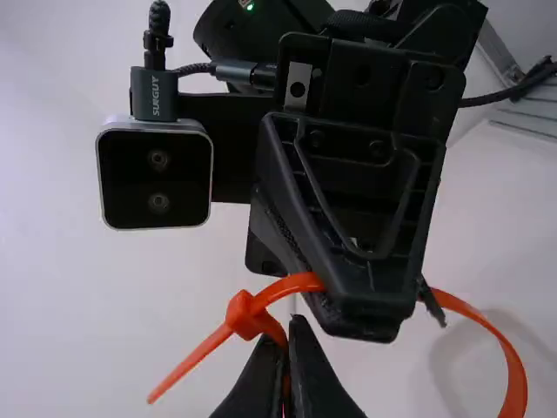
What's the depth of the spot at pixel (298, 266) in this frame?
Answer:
Roughly 8.6 cm
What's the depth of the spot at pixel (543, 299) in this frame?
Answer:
Roughly 44.3 cm
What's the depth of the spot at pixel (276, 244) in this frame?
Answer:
Roughly 10.8 cm
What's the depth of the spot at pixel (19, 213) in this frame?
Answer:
Roughly 53.6 cm
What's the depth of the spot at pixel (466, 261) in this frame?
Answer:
Roughly 58.7 cm
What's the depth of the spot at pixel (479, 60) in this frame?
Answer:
Roughly 80.5 cm
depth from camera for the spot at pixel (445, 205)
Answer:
Roughly 74.2 cm
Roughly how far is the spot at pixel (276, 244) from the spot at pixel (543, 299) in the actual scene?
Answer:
Roughly 49.0 cm
